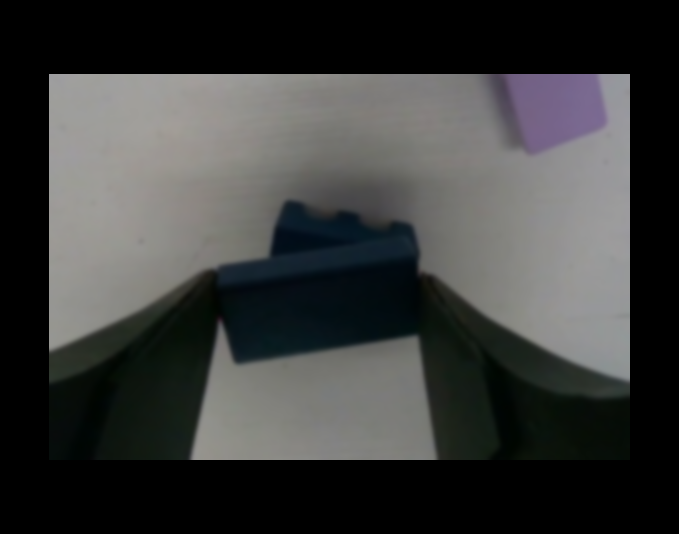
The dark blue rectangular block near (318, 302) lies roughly 0.009 m from the fingertips.
